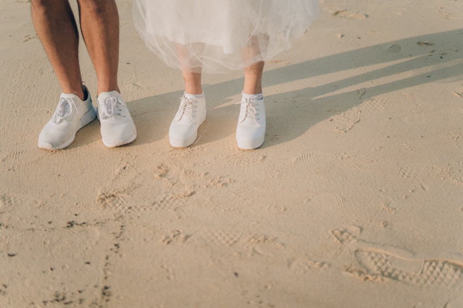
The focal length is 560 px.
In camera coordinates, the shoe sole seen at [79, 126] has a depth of 1.74 meters.
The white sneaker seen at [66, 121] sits 1.69 meters from the camera.
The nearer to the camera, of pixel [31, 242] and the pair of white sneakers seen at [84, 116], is pixel [31, 242].
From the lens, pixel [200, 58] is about 1.58 meters away.
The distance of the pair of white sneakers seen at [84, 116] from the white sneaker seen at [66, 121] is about 0.08 meters.
